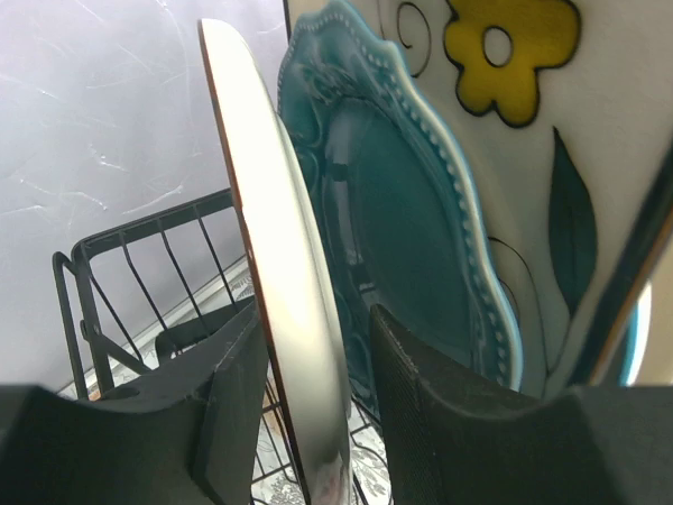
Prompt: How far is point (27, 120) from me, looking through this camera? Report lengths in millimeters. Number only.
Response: 274

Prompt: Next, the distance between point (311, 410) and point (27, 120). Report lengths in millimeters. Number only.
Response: 290

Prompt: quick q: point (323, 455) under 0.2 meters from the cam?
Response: yes

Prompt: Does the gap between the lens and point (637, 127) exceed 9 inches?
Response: no

